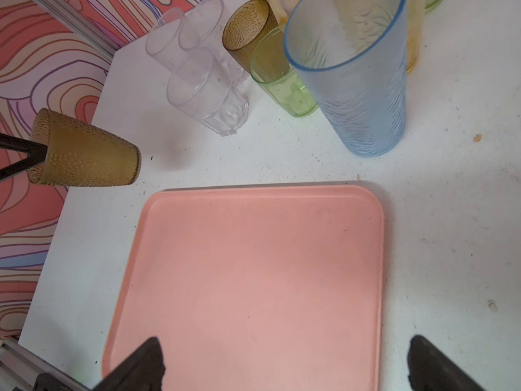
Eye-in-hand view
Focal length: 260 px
Input: how far to the amber tumbler at (90, 157) from the fingertips
Give it in millimeters.
Output: ~319 mm
Input: Is the salmon-pink tray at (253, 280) rightward of where the gripper currently is?
Output: nope
Input: how far till the fingertips are even with the salmon-pink tray
Give it in millimeters.
Output: ~171 mm
